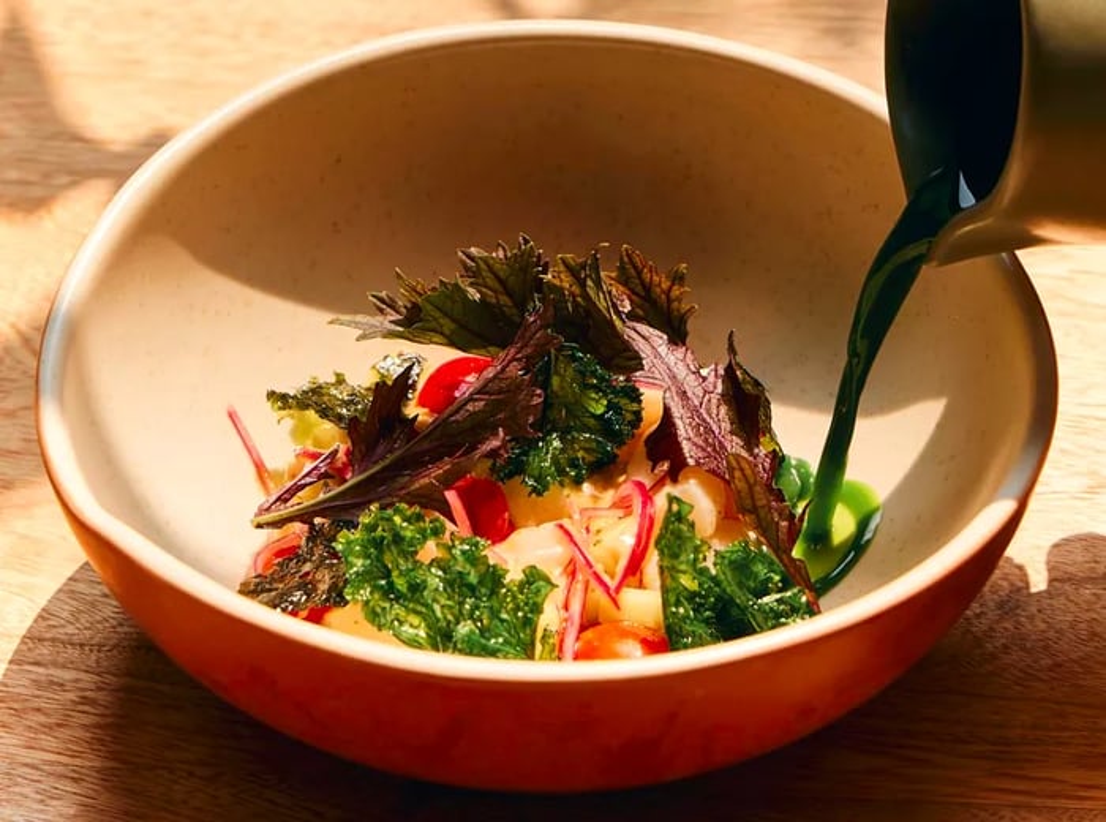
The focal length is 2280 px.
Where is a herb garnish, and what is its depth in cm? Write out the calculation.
Location: (440, 441)
Opposite edges: (266, 527), (556, 343)
Apparent size = sqrt((556 - 266)^2 + (527 - 343)^2) = 343 px
Physical size ≈ 6.9 cm
Depth = focal length * physical size / apparent size = 2280 * 6.9 / 343 = 45.9 cm
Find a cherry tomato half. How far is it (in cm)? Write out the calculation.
Location: (620, 642)
Opposite edges: (577, 644), (667, 639)
Apparent size = sqrt((667 - 577)^2 + (644 - 639)^2) = 90 px
Physical size ≈ 1.7 cm
Depth = focal length * physical size / apparent size = 2280 * 1.7 / 90 = 43.1 cm
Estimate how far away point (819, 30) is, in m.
0.637
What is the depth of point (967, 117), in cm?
46.7
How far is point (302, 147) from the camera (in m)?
0.524
